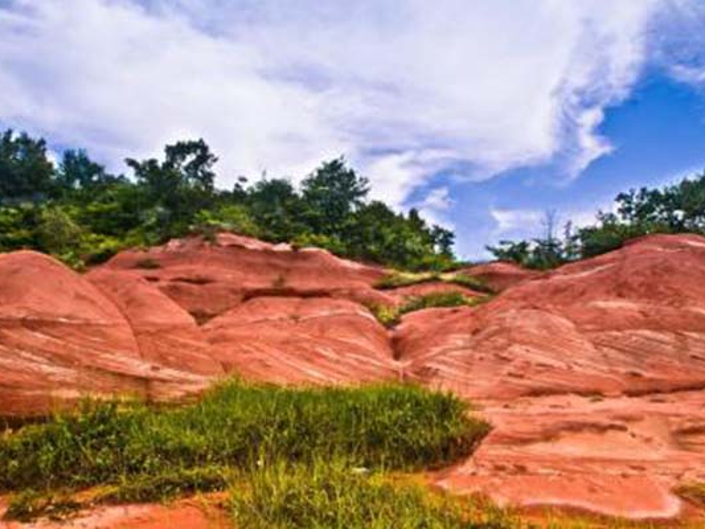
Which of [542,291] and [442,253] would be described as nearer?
[542,291]

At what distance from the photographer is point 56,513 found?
229 inches

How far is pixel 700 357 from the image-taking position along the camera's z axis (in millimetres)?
10124

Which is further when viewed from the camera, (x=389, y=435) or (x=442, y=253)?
(x=442, y=253)

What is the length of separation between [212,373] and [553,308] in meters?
6.58

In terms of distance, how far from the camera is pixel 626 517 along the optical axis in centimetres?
511

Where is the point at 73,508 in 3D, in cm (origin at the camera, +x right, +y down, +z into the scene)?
(-255, 223, 593)

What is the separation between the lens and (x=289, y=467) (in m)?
6.78

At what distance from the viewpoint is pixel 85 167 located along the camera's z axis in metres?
57.0

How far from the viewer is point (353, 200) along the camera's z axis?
3168 cm

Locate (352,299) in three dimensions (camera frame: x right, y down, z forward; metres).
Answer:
(0.00, 0.88, 16.22)

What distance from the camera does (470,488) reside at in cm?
589

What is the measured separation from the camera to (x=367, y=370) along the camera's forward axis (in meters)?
11.1

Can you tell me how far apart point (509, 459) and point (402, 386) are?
1.95m

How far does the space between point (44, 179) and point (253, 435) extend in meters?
35.6

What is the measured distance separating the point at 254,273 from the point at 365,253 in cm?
605

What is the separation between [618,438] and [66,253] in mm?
16610

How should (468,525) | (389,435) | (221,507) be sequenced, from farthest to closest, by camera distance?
1. (389,435)
2. (221,507)
3. (468,525)

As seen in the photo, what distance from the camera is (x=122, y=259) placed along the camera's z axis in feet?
59.2

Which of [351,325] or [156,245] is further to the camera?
[156,245]

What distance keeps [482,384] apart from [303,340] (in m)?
3.38

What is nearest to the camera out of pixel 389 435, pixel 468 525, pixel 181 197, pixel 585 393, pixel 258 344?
pixel 468 525

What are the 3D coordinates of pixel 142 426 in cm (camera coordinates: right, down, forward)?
(-244, 188, 753)
